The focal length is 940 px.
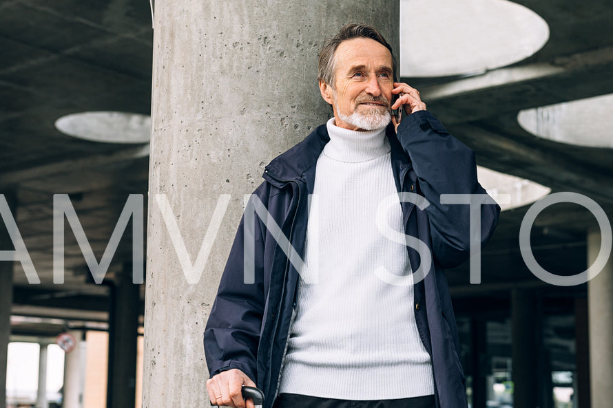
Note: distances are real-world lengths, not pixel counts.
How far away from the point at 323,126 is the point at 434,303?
0.68 metres

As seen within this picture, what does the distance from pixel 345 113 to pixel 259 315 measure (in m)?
0.66

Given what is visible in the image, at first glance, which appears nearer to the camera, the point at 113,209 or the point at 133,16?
the point at 133,16

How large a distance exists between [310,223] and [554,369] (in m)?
36.5

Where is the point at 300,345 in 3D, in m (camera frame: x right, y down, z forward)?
(-0.02, 0.40, 2.69)

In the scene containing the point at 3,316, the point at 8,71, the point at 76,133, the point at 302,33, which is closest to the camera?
the point at 302,33

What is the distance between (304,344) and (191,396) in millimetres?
554

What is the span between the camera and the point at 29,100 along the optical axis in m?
15.4

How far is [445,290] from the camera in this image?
273cm

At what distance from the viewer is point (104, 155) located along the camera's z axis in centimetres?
1879

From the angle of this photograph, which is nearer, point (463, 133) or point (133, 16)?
point (133, 16)

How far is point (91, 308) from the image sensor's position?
4410cm

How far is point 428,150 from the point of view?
8.80ft

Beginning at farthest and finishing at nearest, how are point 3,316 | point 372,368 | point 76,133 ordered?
1. point 3,316
2. point 76,133
3. point 372,368

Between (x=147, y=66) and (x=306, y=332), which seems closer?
(x=306, y=332)

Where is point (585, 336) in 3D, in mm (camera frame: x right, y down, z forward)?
(10851, 5157, 35820)

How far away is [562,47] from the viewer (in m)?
12.5

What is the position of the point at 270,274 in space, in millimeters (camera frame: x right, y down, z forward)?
(-103, 204, 2714)

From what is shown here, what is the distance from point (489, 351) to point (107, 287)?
1642 cm

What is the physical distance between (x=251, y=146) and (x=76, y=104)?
516 inches

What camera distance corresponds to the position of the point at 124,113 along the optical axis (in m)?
16.8

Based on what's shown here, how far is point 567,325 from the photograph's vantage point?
122 ft

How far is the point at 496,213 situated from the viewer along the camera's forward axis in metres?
2.70
